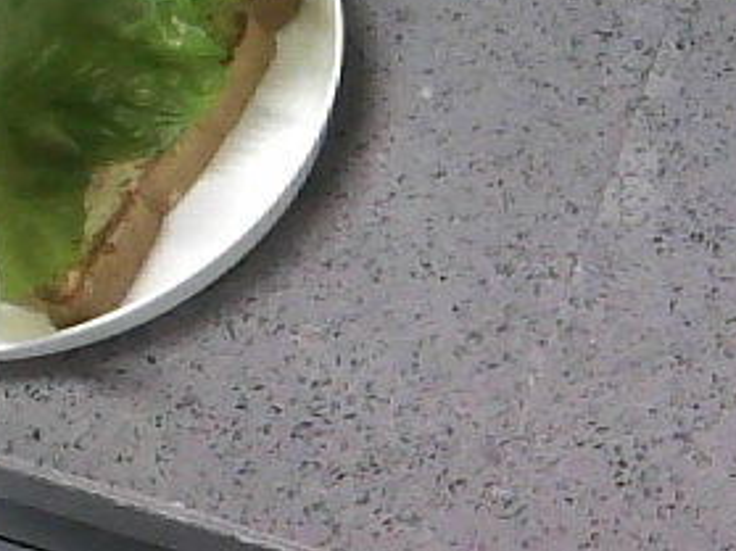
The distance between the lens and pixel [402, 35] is 401 mm.
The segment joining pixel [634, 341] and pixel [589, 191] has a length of 49 mm.
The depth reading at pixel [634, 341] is 333 mm.
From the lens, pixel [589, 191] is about 360 mm away.
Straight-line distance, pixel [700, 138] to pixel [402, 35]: 98 mm.
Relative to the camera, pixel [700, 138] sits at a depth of 361 mm.
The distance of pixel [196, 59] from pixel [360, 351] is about 92 mm.
